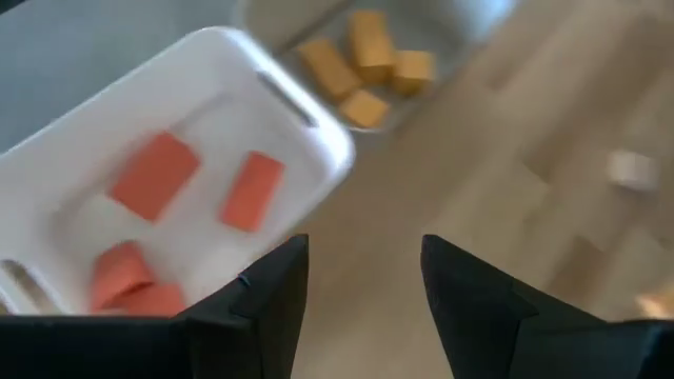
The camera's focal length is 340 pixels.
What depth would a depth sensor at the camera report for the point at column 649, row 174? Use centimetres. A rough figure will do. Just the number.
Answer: 33
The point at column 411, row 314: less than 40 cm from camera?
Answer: yes
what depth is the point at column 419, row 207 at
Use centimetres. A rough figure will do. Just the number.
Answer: 29
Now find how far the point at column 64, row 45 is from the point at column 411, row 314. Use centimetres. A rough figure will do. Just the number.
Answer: 38
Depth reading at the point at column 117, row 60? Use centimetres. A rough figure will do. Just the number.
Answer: 30
